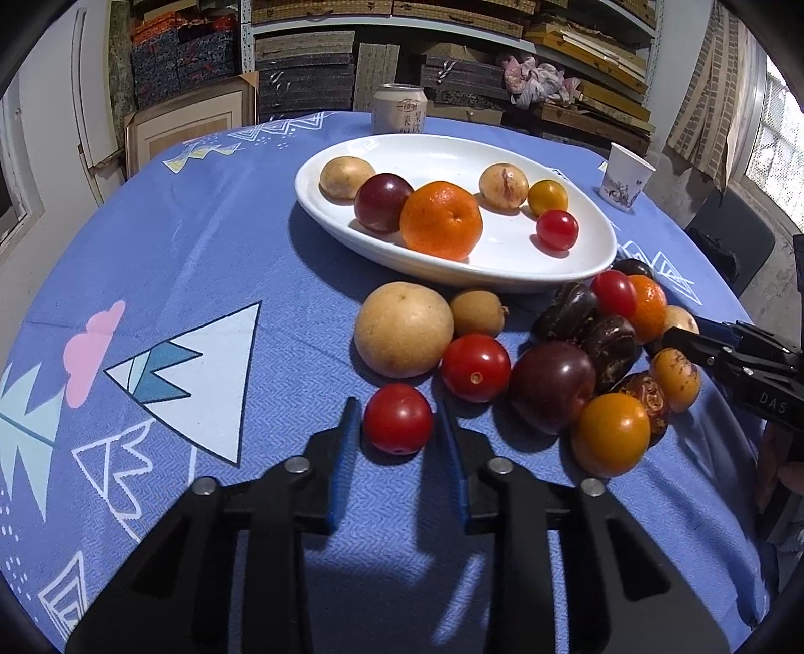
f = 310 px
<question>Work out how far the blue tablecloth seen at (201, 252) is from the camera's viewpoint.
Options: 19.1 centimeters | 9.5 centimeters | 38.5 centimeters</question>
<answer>19.1 centimeters</answer>
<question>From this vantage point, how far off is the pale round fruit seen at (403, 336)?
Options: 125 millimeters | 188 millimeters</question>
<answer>125 millimeters</answer>
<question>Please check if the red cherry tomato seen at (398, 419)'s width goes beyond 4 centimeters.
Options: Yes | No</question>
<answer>No</answer>
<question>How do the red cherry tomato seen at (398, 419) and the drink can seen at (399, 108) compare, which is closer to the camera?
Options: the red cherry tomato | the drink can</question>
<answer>the red cherry tomato</answer>
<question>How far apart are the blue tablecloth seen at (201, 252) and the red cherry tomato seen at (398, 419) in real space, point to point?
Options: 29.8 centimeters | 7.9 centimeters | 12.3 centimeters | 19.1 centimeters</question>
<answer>19.1 centimeters</answer>
